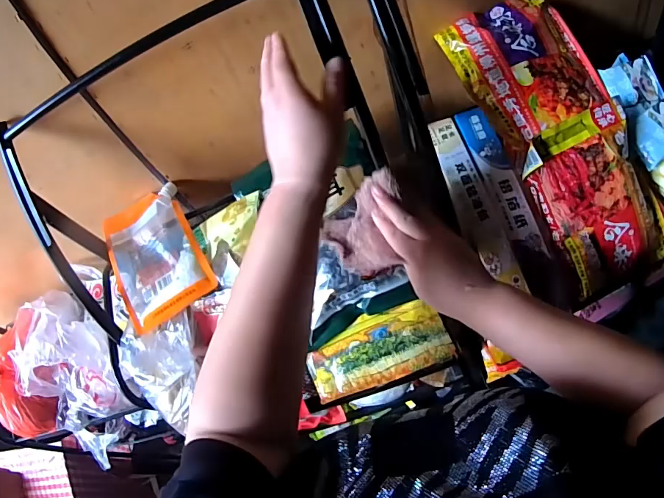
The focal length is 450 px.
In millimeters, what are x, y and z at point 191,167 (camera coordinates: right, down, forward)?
(-224, -121, 682)

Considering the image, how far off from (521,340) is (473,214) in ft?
0.64

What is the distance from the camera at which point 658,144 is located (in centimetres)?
49.5

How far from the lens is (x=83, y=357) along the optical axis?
61.7 centimetres

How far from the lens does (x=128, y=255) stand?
0.66 m

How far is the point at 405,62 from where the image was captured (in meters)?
0.43

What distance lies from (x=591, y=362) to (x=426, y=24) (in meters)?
0.49

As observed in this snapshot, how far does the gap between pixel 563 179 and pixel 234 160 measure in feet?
1.58

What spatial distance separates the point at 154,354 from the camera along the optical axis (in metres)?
0.58

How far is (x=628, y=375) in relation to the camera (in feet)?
1.13

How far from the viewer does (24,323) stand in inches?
28.23

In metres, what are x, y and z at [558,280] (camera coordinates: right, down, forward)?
(0.290, 0.047, 0.533)

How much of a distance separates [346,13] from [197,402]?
18.85 inches

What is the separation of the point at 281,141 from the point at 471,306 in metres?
0.25

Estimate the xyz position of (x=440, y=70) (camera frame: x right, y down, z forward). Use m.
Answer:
(0.171, -0.289, 0.677)

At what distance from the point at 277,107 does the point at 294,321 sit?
0.589 feet

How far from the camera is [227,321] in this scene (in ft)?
1.20

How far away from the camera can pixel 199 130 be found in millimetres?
628
